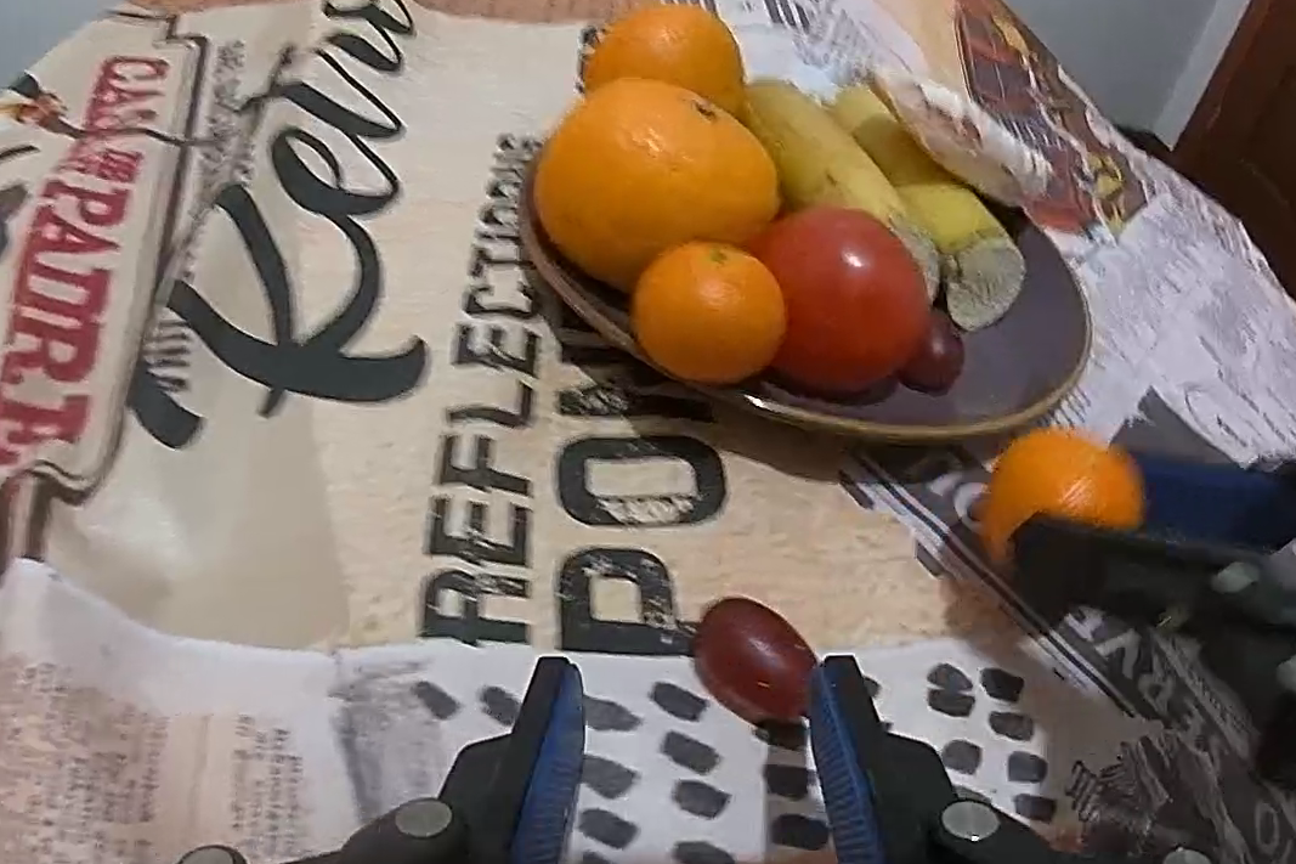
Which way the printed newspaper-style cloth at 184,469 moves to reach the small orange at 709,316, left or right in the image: right.
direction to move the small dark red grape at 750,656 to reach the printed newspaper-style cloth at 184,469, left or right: left
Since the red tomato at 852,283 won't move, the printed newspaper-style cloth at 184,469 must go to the right in the image to meet it.
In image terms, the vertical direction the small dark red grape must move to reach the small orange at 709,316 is up.
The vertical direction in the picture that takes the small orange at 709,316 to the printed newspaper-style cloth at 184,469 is down.
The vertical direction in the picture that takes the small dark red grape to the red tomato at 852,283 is up.
